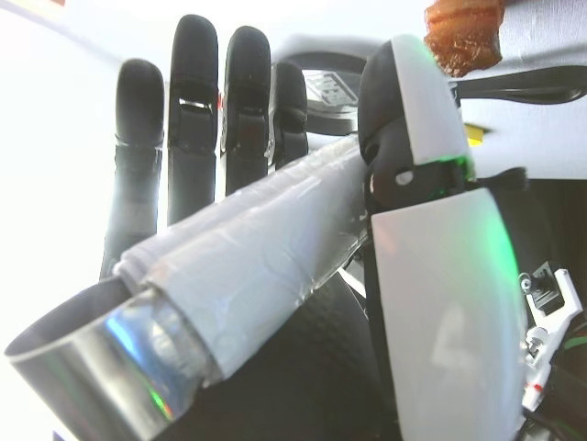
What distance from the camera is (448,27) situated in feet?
0.515

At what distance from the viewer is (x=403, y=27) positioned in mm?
182

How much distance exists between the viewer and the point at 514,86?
19.3 centimetres

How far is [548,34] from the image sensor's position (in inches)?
6.57

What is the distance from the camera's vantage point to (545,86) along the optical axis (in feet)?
0.602

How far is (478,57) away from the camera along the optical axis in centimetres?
15.7
